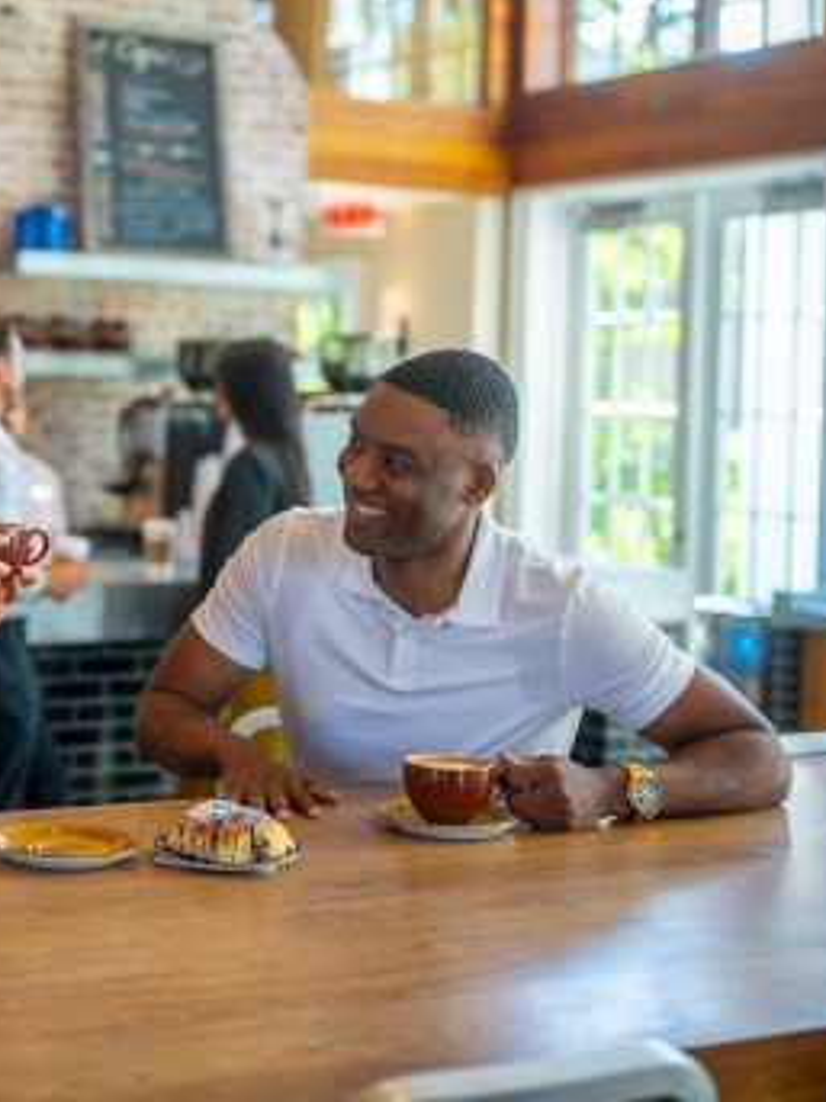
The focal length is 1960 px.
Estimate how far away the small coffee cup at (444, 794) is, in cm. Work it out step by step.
Edge pixels: (403, 787), (498, 787)
Real size: about 11.6 cm
Size in pixels = 498 - 403 = 95 px
Distance = focal length * real size / size in pixels = 1960 * 11.6 / 95 = 239.3 cm
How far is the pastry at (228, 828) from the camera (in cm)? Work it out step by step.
Edge pixels: (165, 830), (297, 853)
Real size: about 15.2 cm
Size in pixels = sqrt((297 - 165)^2 + (853 - 830)^2) = 134 px
Distance = focal length * real size / size in pixels = 1960 * 15.2 / 134 = 222.3 cm
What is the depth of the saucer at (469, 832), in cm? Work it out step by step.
Edge pixels: (379, 818), (521, 824)
Real size: about 17.7 cm
Size in pixels = sqrt((521 - 379)^2 + (824 - 818)^2) = 142 px
Distance = focal length * real size / size in pixels = 1960 * 17.7 / 142 = 244.3 cm
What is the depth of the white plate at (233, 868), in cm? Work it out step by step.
Edge pixels: (152, 853), (296, 861)
Real size: about 16.2 cm
Size in pixels = sqrt((296 - 152)^2 + (861 - 853)^2) = 144 px
Distance = focal length * real size / size in pixels = 1960 * 16.2 / 144 = 220.5 cm
